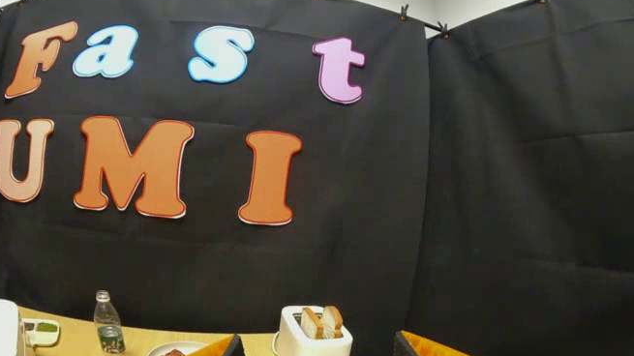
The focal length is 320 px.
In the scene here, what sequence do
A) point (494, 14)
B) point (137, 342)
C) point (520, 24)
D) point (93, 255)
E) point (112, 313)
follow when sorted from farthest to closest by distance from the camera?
point (494, 14) → point (520, 24) → point (93, 255) → point (137, 342) → point (112, 313)

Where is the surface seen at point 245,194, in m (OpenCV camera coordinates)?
(-0.205, 0.054, 0.875)

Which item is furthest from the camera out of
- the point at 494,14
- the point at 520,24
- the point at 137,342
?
the point at 494,14

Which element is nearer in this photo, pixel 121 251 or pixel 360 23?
pixel 121 251

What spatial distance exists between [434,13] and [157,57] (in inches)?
54.61

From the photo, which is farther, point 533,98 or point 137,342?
point 533,98

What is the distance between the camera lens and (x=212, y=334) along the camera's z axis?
0.75 m

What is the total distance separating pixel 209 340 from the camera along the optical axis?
27.78 inches

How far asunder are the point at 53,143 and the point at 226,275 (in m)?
0.72

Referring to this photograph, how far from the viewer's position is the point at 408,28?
1.11 m

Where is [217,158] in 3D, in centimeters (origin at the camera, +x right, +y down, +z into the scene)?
(-28.3, -6.7, 85.4)

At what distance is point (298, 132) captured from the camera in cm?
93.8

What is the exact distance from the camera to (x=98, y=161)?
0.73 m

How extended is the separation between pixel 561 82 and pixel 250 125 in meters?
0.94

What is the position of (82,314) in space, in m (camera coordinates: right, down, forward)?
(-0.742, 0.469, 0.679)

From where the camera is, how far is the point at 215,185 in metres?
0.85

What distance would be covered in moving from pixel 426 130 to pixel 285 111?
0.52 meters

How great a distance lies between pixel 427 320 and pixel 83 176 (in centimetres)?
116.9

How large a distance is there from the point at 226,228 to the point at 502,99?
967 mm

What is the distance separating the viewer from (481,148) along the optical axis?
884 mm

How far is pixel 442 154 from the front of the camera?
1024mm

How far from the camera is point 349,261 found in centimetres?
96.1

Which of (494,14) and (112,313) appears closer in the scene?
(112,313)
